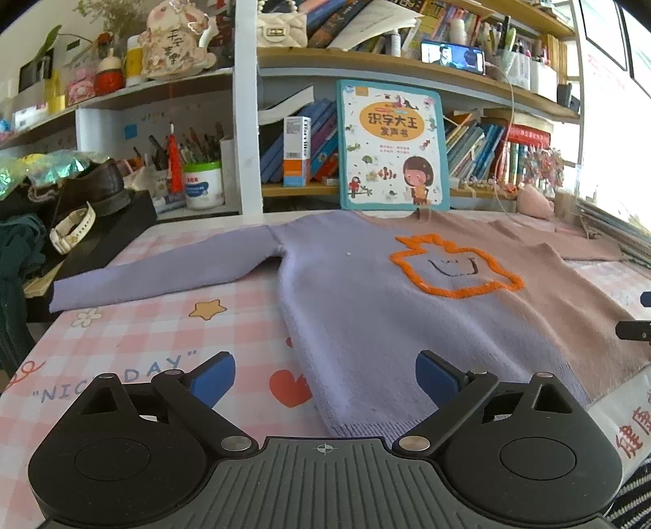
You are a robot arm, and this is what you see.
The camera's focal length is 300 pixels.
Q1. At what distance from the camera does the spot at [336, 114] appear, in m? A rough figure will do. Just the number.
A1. 0.59

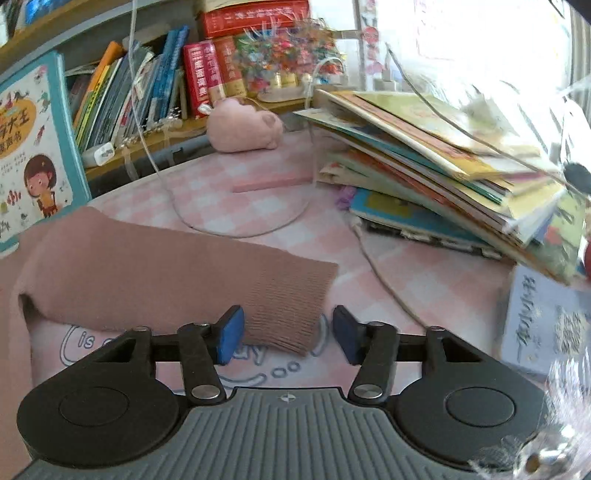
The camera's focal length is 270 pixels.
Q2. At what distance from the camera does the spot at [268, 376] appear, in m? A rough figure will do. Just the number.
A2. 0.15

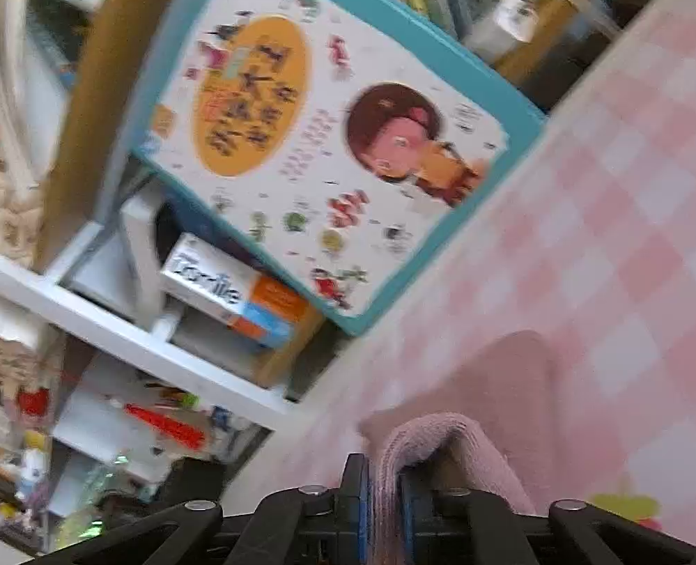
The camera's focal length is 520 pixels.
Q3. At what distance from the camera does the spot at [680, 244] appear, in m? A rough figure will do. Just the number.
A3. 0.17

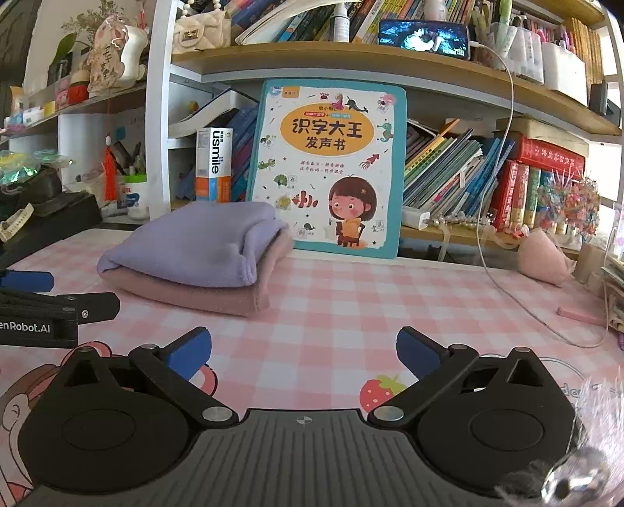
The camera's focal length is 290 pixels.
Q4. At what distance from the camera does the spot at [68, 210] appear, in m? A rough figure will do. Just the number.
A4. 0.46

